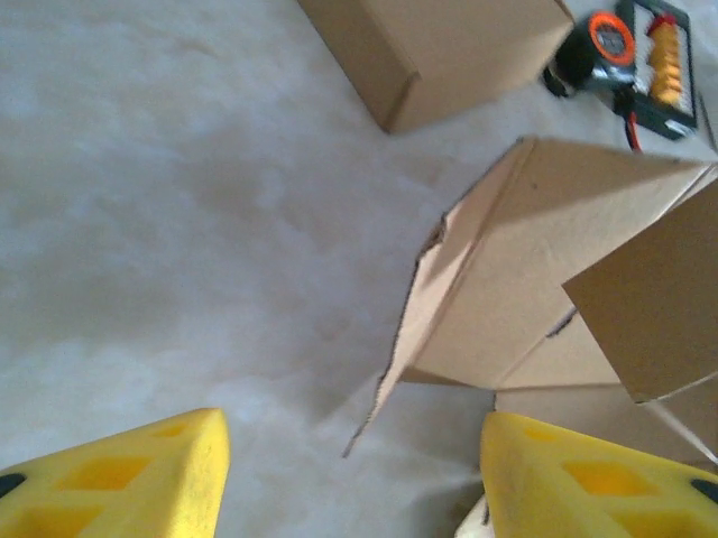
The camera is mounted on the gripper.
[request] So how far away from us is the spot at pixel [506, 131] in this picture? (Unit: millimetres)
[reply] 322 millimetres
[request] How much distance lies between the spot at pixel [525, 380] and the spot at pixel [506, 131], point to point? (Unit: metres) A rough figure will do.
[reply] 0.18 metres
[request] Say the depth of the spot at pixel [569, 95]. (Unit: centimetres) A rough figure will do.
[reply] 35 centimetres
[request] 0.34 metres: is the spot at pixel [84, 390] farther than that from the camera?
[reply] no
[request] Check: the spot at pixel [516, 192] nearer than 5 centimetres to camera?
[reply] no
